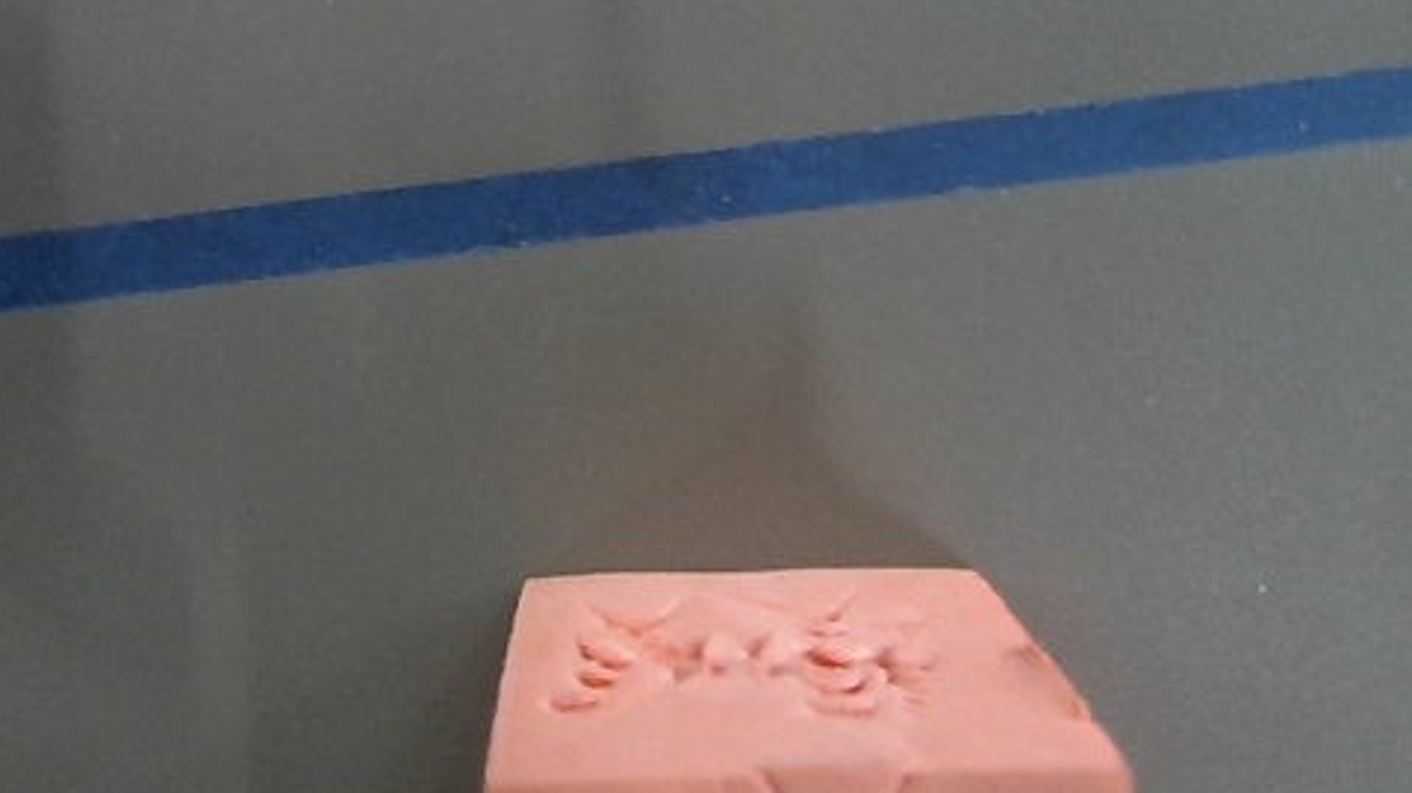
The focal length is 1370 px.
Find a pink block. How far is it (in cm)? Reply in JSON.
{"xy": [812, 732], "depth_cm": 13.5}
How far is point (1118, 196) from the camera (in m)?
0.184
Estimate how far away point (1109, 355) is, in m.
0.185
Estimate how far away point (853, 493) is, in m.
0.185
